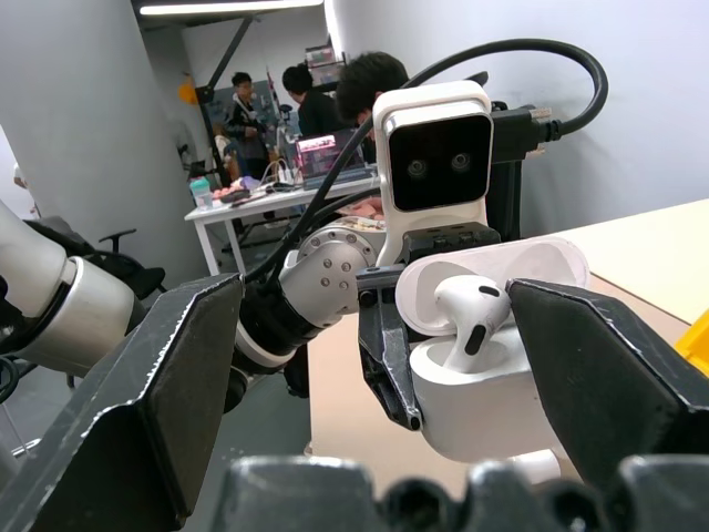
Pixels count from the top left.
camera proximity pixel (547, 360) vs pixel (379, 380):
Pixel (547, 360)
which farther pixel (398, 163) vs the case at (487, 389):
Pixel (398, 163)
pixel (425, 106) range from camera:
6.7 inches
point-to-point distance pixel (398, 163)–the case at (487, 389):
3.8 inches
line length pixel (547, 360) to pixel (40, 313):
9.8 inches
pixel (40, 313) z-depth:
9.0 inches
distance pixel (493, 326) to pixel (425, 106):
3.9 inches
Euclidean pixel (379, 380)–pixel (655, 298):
18.8 inches
